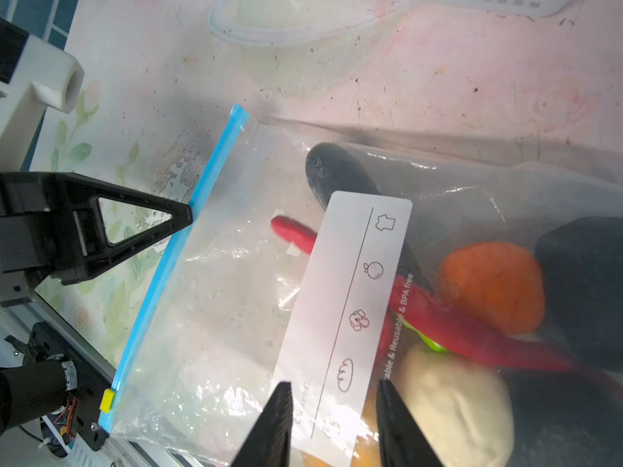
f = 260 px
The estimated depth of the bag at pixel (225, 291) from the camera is 0.288m.
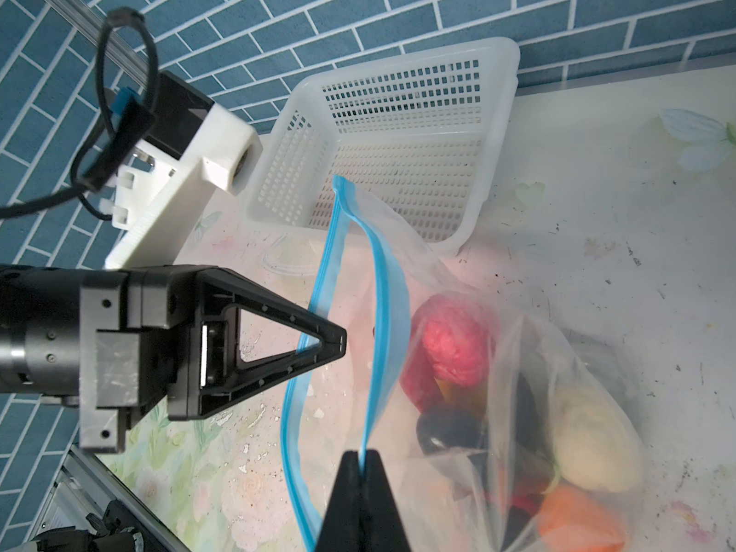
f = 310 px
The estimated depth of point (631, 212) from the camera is 0.355m.
